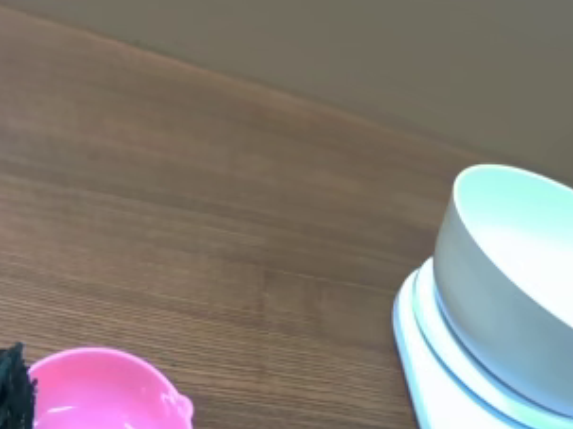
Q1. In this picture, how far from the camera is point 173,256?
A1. Point 173,256 sits about 37.4 cm away.

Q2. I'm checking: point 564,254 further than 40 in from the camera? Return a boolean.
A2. False

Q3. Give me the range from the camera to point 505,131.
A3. Depth: 66.5 cm.

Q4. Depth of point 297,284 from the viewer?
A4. The camera is 39.2 cm from point 297,284.

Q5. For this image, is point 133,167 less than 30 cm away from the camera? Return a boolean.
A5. False

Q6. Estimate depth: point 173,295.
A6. Looks like 34.9 cm.

